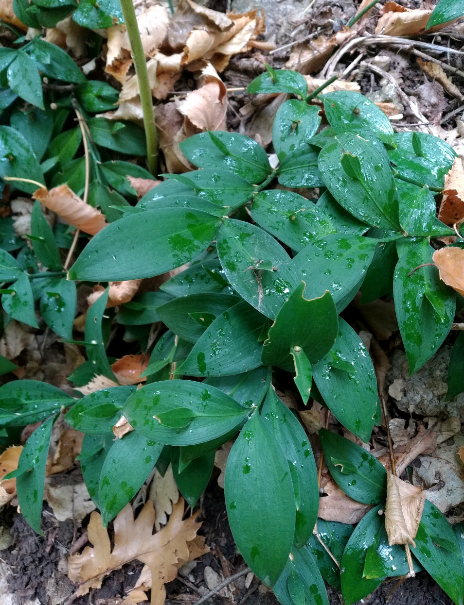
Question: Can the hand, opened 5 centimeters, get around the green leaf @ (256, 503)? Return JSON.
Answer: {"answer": true}

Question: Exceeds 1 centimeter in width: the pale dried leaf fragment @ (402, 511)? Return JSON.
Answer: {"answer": true}

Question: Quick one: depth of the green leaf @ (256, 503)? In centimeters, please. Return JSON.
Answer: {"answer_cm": 23.0}

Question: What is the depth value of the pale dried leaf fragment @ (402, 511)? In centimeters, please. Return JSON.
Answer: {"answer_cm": 29.8}

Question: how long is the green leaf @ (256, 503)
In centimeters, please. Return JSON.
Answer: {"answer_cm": 8.4}

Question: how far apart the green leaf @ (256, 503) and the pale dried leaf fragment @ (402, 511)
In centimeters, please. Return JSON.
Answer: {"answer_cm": 12.3}

